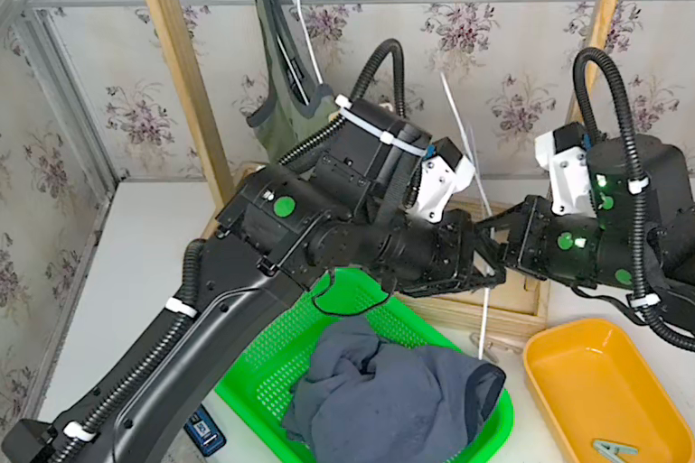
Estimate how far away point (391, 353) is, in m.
0.865
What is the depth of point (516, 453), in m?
0.909
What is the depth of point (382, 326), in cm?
97.5
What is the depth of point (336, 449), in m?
0.819
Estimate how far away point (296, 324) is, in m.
0.988
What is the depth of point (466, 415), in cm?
82.6
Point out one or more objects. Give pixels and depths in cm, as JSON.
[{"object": "mint green clothespin", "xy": [613, 450], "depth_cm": 88.5}]
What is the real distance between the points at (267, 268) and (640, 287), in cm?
26.9
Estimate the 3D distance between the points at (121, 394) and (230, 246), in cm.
11.6
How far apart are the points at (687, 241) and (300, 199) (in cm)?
29.1
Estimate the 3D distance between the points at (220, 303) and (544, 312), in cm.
65.3
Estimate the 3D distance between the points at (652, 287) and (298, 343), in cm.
62.4
